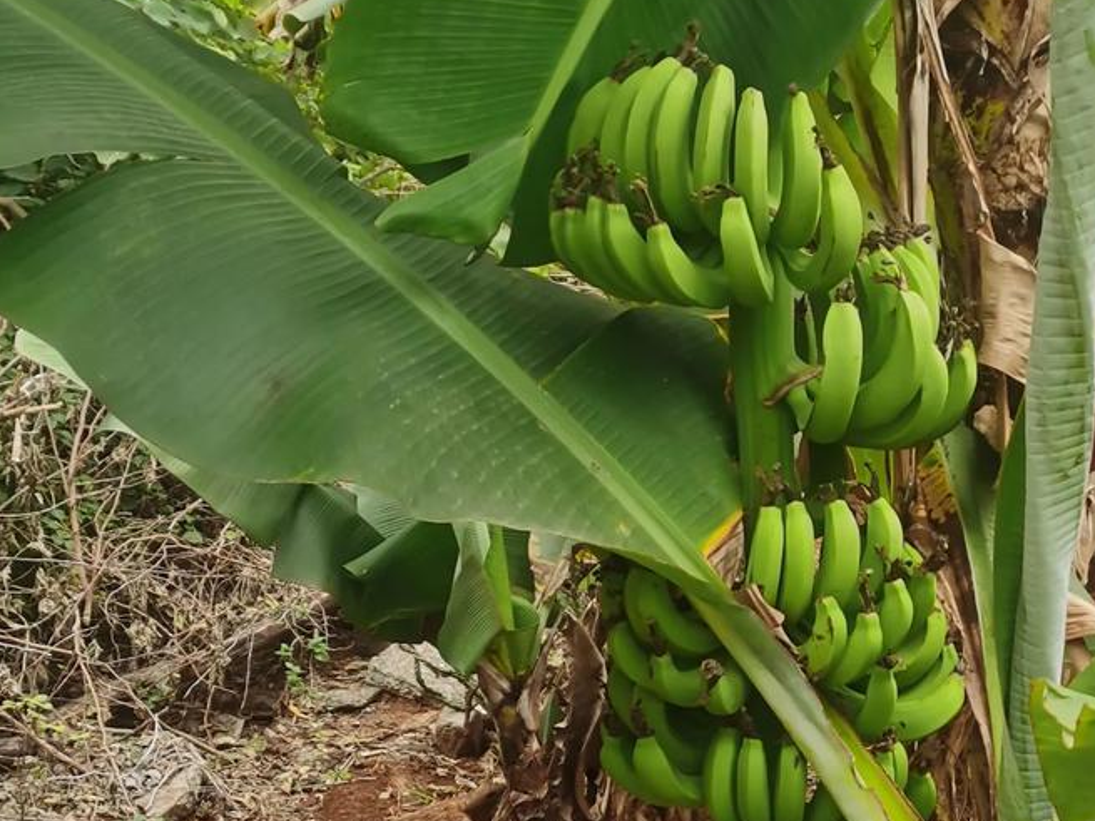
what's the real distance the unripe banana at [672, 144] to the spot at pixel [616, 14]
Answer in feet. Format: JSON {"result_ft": 0.7}
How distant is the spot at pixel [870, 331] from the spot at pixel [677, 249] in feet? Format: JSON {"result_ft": 0.6}
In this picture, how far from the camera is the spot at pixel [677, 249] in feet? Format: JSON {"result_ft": 5.2}
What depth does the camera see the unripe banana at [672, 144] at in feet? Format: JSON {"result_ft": 5.1}
